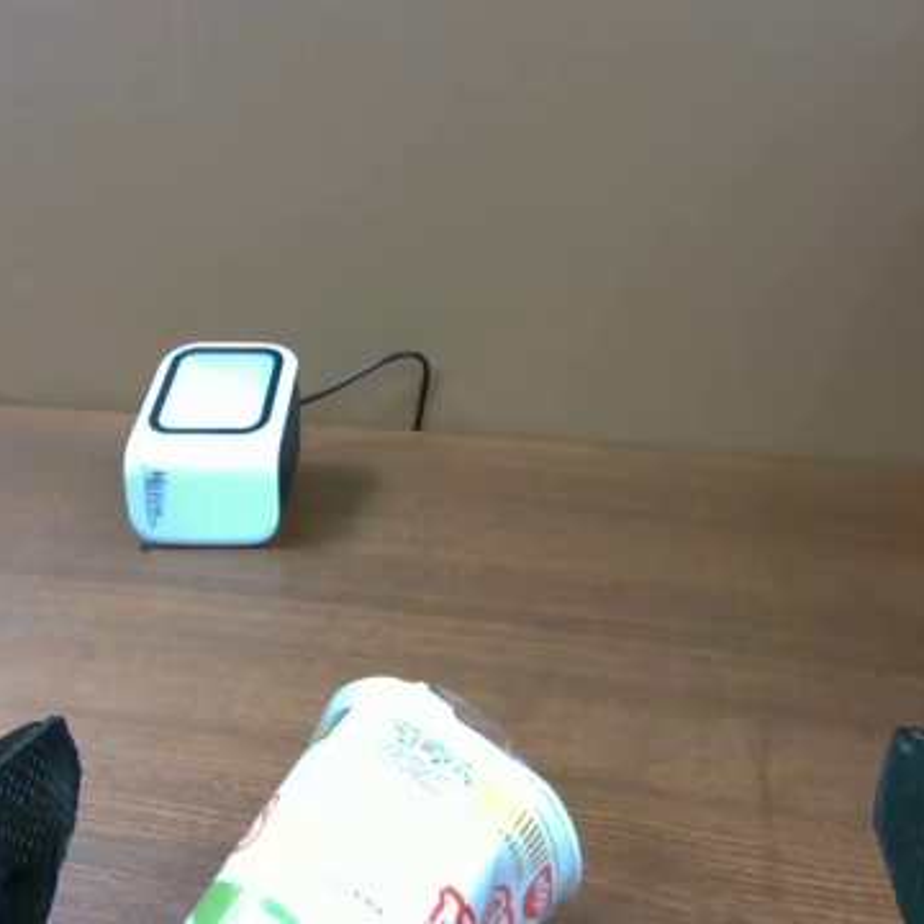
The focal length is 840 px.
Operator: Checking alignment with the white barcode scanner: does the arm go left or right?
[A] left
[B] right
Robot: [A]
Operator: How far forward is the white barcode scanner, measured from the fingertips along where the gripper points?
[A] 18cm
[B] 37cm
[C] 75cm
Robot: [B]
